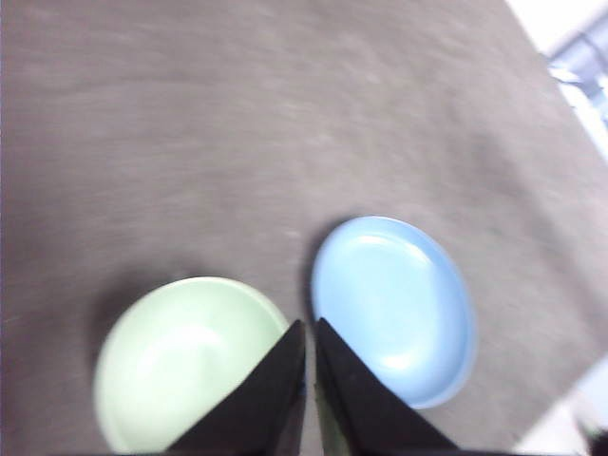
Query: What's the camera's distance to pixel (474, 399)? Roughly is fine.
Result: Depth: 47 cm.
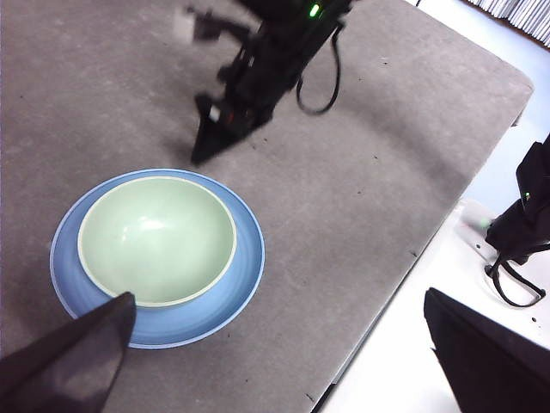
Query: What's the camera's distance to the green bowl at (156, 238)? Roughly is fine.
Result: Depth: 37 cm.
